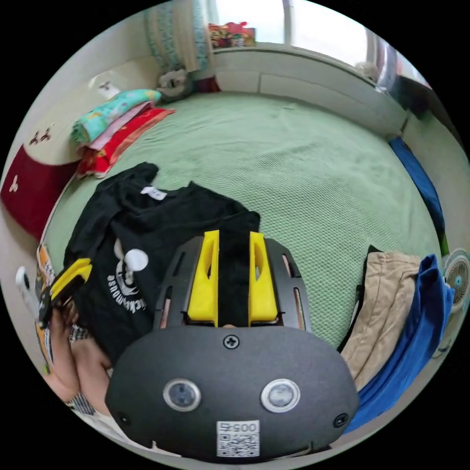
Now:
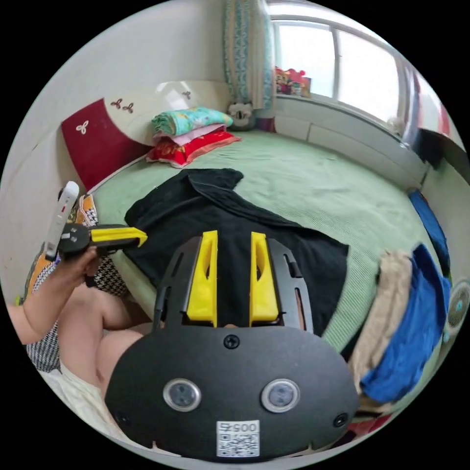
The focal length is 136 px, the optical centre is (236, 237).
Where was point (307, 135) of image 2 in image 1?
[258, 86]
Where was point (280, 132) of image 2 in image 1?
[224, 89]
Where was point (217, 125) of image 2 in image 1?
[140, 105]
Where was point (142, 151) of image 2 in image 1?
[71, 170]
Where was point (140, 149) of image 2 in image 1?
[69, 170]
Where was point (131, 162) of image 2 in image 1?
[64, 189]
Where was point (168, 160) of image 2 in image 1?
[92, 172]
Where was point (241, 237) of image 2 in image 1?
[156, 276]
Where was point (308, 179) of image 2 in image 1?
[255, 142]
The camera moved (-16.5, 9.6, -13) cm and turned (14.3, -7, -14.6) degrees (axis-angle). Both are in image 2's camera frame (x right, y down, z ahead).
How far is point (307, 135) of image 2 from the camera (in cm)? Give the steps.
Same point in image 1: (258, 86)
Lens distortion: too large to triangulate
Estimated depth ≈ 110.3 cm
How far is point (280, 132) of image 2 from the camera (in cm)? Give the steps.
Same point in image 1: (224, 89)
Lens distortion: too large to triangulate
Estimated depth ≈ 123.6 cm
